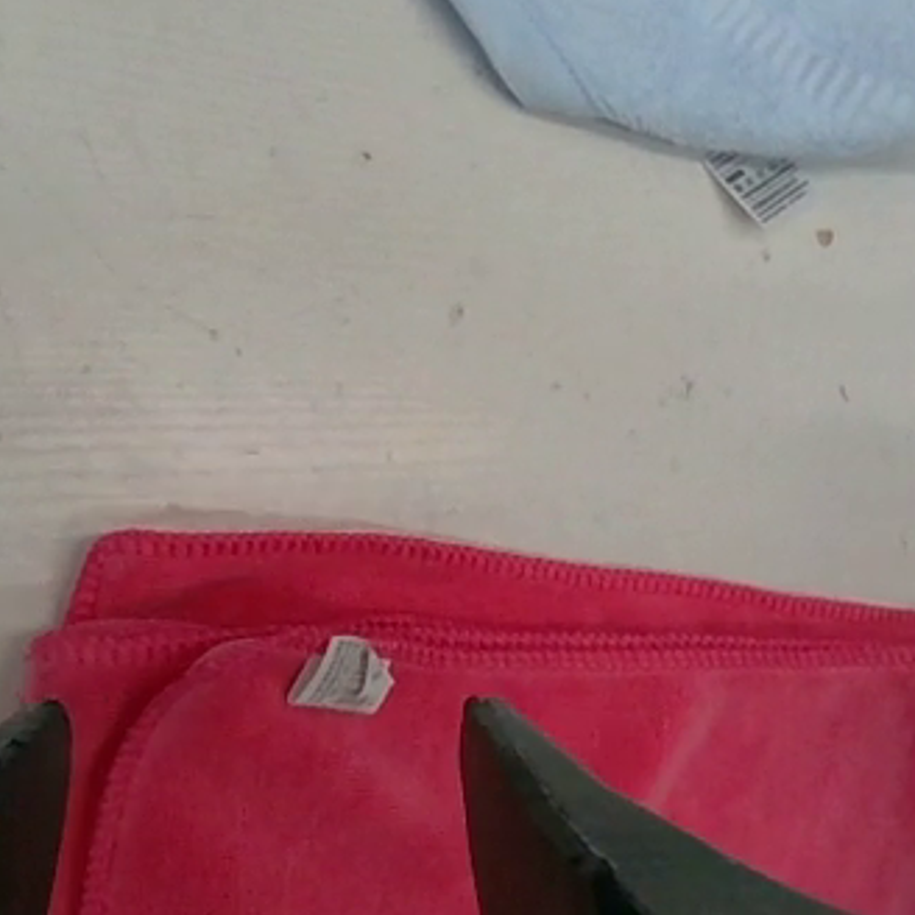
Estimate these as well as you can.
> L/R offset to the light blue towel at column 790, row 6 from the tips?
Right by 14.1 centimetres
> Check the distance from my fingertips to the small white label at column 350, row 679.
10.2 centimetres
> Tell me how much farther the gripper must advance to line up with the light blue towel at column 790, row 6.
23.4 centimetres
